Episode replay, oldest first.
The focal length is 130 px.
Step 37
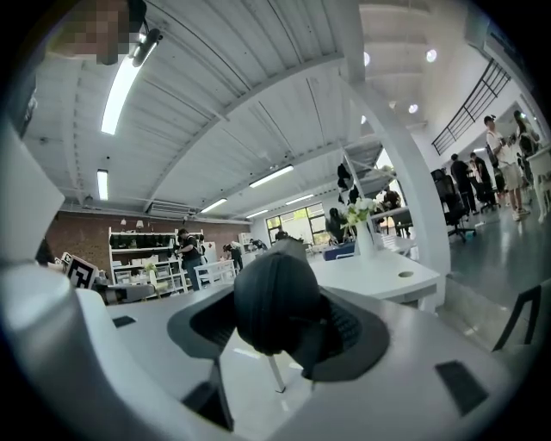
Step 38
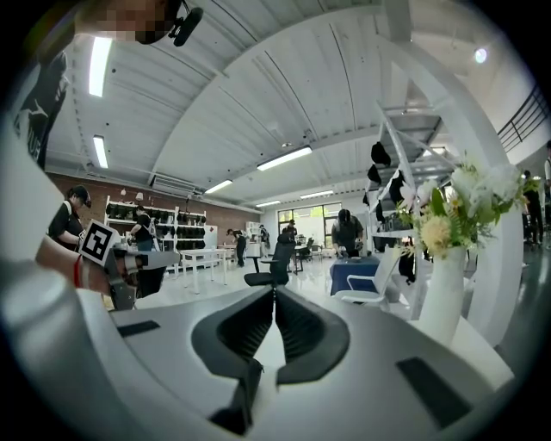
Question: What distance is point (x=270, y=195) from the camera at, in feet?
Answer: 16.3 feet

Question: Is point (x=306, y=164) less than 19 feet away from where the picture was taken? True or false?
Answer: True

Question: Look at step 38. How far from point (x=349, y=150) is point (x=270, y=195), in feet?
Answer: 10.2 feet

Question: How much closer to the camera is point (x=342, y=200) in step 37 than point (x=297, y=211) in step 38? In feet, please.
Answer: 6.5 feet

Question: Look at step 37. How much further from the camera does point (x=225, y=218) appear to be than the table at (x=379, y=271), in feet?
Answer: 16.4 feet

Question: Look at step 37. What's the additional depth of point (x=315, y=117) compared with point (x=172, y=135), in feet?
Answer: 1.2 feet

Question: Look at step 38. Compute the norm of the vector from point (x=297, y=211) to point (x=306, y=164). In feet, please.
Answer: 6.7 feet

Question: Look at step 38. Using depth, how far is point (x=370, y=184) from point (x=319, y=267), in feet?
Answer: 10.5 feet

